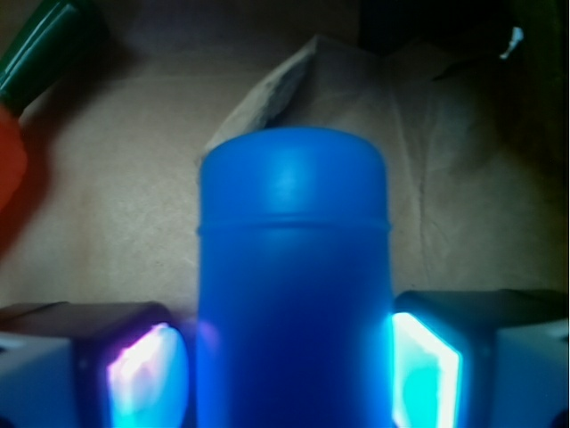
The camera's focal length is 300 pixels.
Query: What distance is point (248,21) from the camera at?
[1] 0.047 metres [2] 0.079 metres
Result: [2]
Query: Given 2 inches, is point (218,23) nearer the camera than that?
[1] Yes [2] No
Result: [2]
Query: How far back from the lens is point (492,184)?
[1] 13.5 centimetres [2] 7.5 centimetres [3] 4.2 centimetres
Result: [2]
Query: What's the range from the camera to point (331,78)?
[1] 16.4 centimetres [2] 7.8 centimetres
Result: [2]
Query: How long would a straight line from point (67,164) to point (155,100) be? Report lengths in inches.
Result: 1.0 inches
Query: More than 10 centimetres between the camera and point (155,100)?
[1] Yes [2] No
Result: [2]
